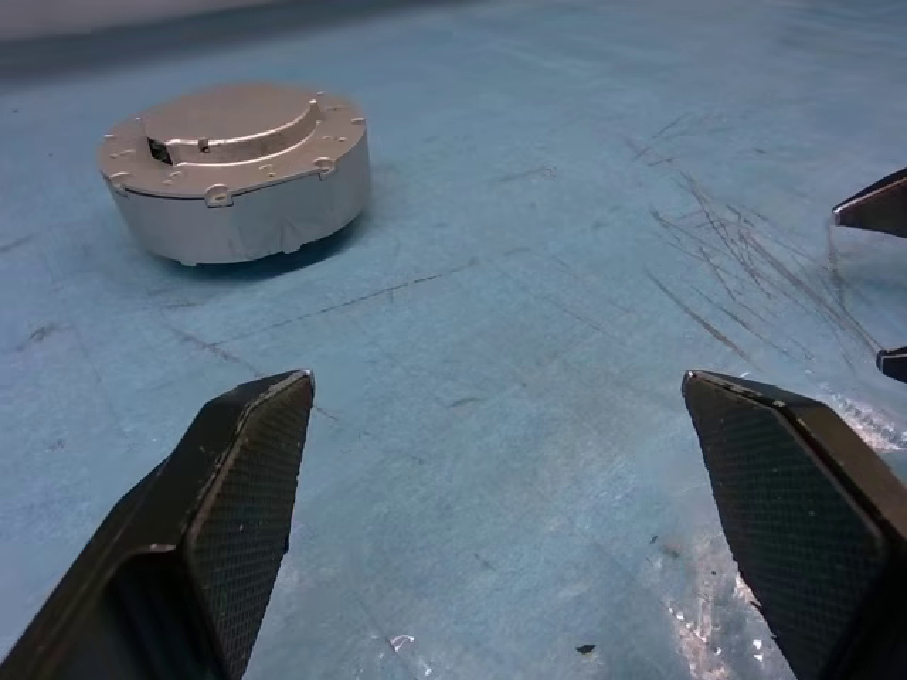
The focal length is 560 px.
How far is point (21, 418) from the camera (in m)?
0.16
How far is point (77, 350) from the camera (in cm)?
17.7
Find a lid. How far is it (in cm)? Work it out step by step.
Location: (227, 125)
Opposite edges: (114, 197), (367, 146)
Size in pixels = √((367 - 114)² + (197 - 146)²) = 258 px
Physical size ≈ 8.9 cm
Depth = focal length × physical size / size in pixels = 560 × 8.9 / 258 = 19.3 cm
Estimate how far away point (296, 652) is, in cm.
10.8
